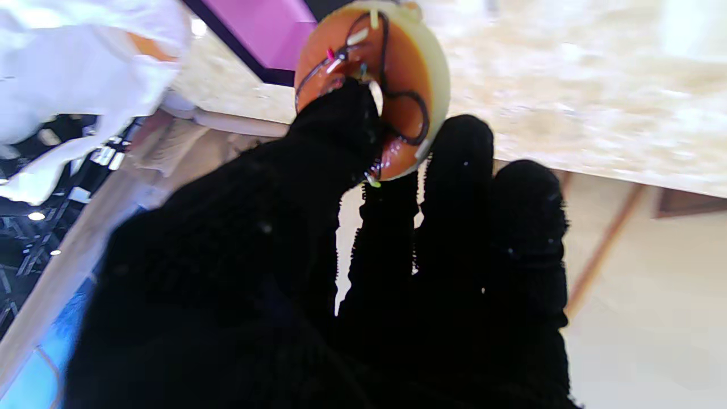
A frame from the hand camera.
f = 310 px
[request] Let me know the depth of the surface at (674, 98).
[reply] 20.9cm
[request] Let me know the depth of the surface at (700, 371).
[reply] 23.9cm
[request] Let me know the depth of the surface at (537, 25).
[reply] 20.6cm
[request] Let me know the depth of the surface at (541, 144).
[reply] 32.8cm
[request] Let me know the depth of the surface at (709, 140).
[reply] 22.7cm
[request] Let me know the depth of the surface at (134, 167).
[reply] 101.4cm
